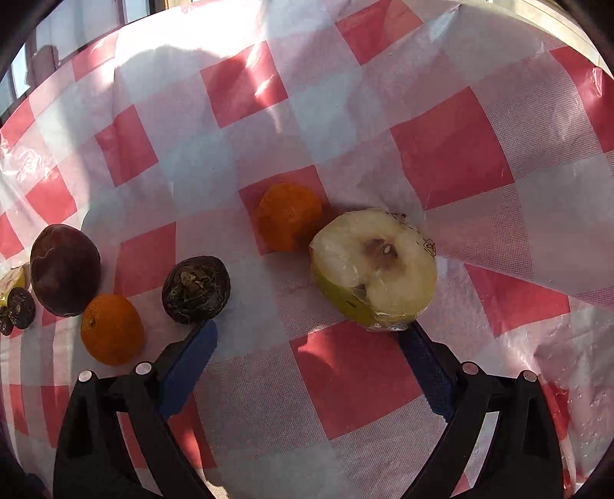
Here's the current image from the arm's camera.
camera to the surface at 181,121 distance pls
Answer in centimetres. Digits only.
13.9

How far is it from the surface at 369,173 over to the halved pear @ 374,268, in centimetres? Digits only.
6.7

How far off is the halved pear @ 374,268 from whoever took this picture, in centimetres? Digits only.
9.9

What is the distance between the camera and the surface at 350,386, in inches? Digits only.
4.0

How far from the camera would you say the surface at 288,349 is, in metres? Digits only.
0.111

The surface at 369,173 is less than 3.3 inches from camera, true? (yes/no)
no

